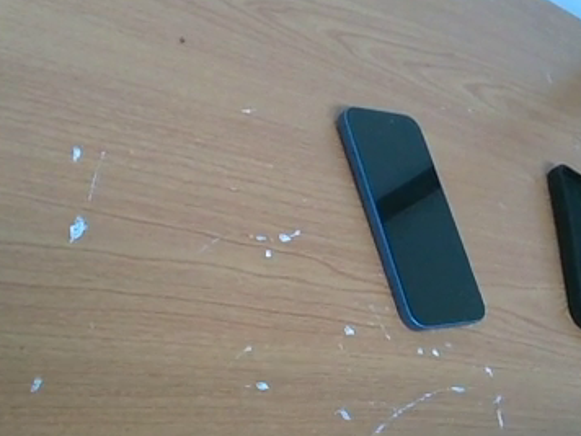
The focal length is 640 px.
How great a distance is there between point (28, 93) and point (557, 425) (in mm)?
365

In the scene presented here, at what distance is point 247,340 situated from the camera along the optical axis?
0.970ft

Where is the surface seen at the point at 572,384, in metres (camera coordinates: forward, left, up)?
(0.438, -0.190, -0.113)

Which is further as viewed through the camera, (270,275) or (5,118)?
(270,275)

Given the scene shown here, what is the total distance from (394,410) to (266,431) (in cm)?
8.3

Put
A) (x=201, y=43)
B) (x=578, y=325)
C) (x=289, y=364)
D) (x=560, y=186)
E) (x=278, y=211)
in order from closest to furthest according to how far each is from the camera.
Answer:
1. (x=289, y=364)
2. (x=278, y=211)
3. (x=201, y=43)
4. (x=578, y=325)
5. (x=560, y=186)

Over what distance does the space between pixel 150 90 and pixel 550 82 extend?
0.457 meters

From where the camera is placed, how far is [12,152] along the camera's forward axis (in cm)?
26.8

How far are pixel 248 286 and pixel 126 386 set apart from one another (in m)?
0.084

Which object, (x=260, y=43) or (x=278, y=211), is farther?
(x=260, y=43)

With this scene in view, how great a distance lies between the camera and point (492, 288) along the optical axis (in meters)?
0.433

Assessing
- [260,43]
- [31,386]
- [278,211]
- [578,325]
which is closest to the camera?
[31,386]

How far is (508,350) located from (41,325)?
0.969 ft

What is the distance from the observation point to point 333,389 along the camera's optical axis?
12.31 inches

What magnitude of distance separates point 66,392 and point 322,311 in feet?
0.470

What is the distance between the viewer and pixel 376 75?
18.44 inches

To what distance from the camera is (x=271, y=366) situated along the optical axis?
0.297 metres

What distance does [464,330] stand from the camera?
395 millimetres

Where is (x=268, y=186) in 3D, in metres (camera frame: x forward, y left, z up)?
(0.351, 0.013, 0.016)

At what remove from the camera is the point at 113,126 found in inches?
12.10

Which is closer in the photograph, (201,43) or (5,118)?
(5,118)

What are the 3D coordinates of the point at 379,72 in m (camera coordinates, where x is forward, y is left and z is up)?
(0.473, -0.062, 0.102)

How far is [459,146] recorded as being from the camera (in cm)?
49.3
